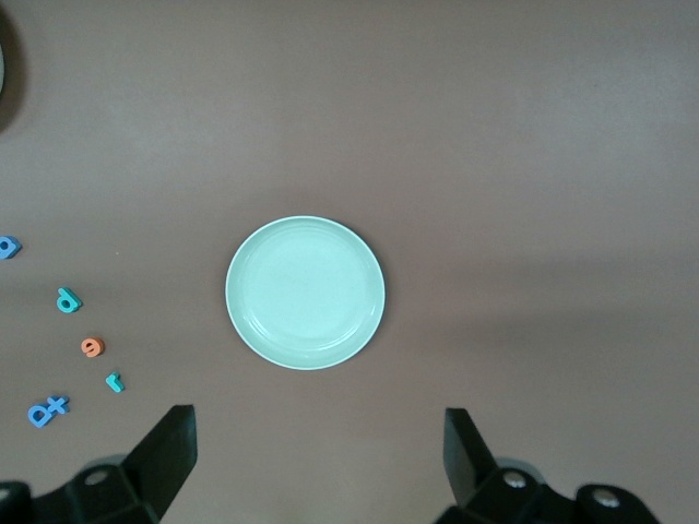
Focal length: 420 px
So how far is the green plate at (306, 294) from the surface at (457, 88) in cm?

Just about 31.0 centimeters.

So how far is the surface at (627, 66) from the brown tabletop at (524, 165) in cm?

Just about 15.8 centimeters.

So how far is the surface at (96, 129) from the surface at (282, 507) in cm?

Just about 57.5 centimeters.

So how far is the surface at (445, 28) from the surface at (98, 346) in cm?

Just about 59.8 centimeters.

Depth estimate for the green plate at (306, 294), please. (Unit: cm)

That's 54.6 centimeters.

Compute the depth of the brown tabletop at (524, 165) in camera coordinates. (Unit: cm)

Its depth is about 51.1 centimeters.

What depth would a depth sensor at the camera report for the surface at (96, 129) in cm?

Its depth is about 51.8 centimeters.

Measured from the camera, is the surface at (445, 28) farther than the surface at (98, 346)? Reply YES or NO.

NO.

